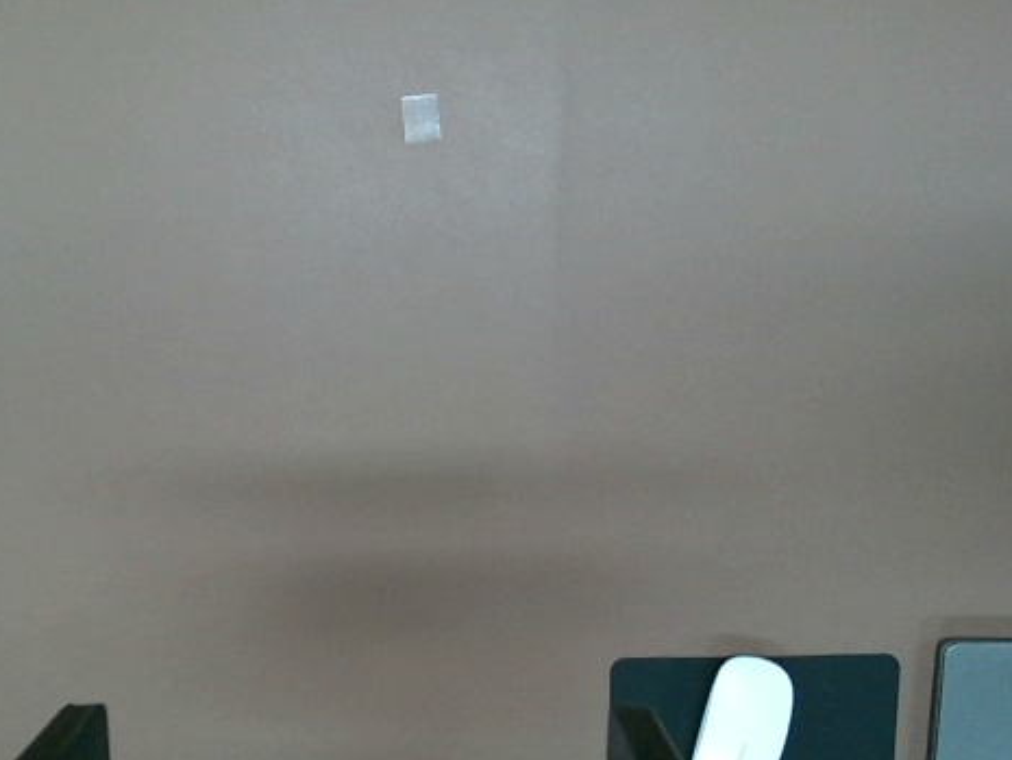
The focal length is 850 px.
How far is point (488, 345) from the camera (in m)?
0.581
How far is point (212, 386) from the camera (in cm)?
59.3
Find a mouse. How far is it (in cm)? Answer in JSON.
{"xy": [745, 724], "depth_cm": 59.6}
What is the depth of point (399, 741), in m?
0.627
